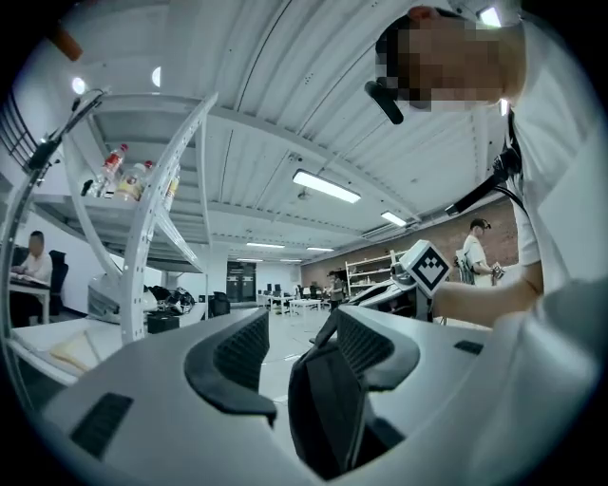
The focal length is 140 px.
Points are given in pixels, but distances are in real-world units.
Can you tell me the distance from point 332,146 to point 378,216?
2.980 metres

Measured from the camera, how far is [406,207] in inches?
124.61

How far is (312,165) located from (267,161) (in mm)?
661

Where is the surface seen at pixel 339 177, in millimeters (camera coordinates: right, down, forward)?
(628, -1093, 2269)

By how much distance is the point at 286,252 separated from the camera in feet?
17.213

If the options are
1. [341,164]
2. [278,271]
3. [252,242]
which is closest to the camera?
[341,164]

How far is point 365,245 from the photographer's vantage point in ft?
16.855

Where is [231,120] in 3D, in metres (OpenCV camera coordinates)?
(-0.683, -1.169, 1.048)

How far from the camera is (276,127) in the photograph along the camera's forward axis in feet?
4.375

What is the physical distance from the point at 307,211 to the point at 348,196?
1319 millimetres

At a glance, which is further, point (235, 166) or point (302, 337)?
point (302, 337)

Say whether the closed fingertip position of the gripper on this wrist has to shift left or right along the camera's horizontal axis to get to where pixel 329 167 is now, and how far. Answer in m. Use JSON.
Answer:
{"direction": "right", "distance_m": 0.365}

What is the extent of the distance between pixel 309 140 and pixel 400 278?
1.893 m

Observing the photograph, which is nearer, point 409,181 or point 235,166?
point 235,166

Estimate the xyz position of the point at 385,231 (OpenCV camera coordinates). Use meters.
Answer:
(2.969, -0.370, 4.732)

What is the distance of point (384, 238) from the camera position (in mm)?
4968

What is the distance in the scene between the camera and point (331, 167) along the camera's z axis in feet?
6.076

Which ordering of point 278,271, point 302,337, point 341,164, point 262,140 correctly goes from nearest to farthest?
point 262,140
point 341,164
point 302,337
point 278,271

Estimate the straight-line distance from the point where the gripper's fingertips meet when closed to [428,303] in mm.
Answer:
226

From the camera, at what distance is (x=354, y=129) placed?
1439 mm

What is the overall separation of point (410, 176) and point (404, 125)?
1244mm

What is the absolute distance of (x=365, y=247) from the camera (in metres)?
5.246

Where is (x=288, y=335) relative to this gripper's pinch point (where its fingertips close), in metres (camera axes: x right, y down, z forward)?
(-0.332, 2.112, 2.829)

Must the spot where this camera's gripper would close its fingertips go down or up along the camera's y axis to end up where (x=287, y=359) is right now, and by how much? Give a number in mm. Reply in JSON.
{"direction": "down", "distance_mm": 1907}

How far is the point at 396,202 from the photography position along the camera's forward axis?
2877mm

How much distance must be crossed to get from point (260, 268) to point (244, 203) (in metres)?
2.753

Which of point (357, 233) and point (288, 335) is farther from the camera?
point (357, 233)
